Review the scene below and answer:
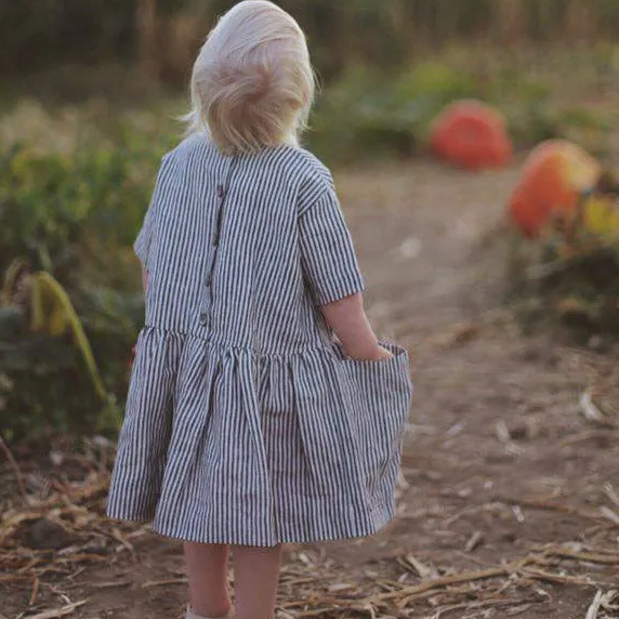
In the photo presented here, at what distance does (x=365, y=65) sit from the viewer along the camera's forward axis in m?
9.42

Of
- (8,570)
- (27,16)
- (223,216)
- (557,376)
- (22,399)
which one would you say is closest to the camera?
(223,216)

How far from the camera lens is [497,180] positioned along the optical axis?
7316mm

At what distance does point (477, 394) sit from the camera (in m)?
4.23

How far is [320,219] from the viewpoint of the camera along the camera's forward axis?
242 centimetres

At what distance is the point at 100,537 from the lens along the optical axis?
3112 millimetres

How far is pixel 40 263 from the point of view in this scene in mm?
3771

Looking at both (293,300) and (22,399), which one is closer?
(293,300)

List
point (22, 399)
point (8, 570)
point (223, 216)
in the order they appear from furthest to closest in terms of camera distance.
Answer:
1. point (22, 399)
2. point (8, 570)
3. point (223, 216)

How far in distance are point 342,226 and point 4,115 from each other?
4448 millimetres

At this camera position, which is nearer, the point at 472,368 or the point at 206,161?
the point at 206,161

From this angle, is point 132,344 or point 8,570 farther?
point 132,344

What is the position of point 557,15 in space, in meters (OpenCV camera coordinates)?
(2.06, -2.44, 10.56)

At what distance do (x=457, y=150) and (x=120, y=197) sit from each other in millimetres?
3961

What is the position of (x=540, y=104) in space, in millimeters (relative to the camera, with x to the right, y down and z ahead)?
(1497, -1329, 8237)

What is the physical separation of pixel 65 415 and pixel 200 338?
47.1 inches

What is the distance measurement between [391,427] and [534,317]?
2.37 metres

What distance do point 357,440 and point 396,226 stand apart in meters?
4.01

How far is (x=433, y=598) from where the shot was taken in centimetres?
289

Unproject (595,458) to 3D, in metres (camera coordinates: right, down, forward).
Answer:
(0.84, 0.44, 3.70)

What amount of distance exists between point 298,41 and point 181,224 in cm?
42

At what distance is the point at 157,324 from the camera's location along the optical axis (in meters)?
2.51

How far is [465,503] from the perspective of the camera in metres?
3.42
